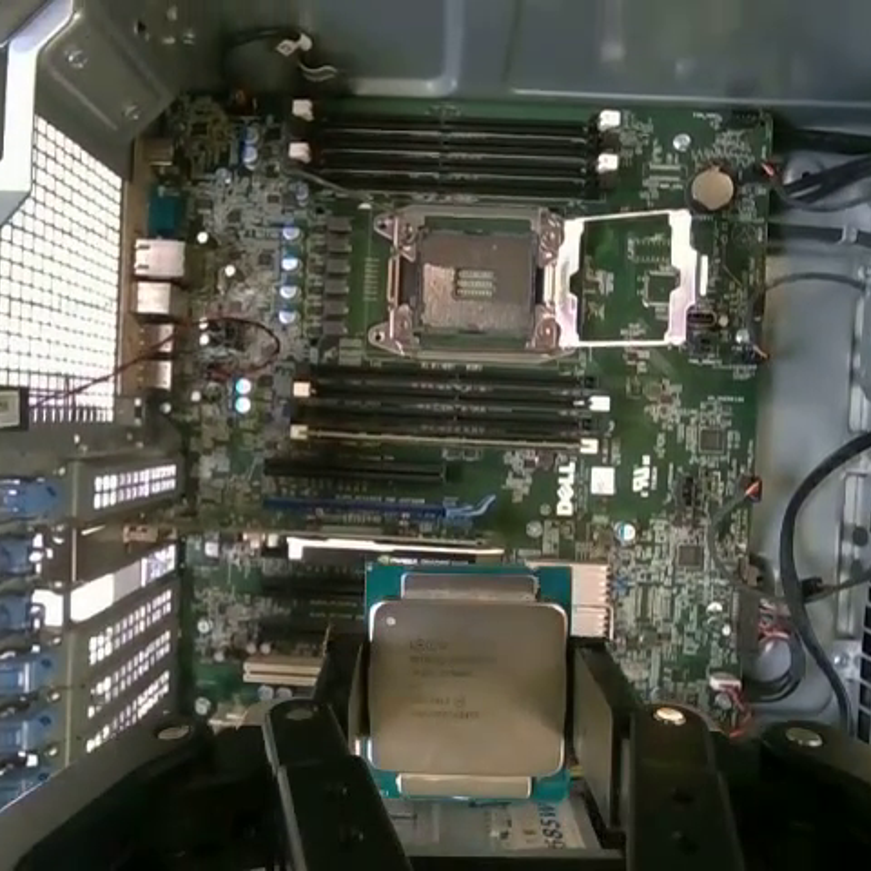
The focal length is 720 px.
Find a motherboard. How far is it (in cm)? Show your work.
Pixel: (469, 313)
Edge pixels: (172, 409), (755, 415)
Size in pixels = √((755 − 172)² + (415 − 409)²) = 583 px
Actual size ≈ 29.3 cm
Depth = focal length × actual size ÷ size in pixels = 720 × 29.3 ÷ 583 = 36.2 cm
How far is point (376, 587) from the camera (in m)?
0.16
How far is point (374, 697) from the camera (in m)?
0.16
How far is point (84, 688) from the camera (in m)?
0.27
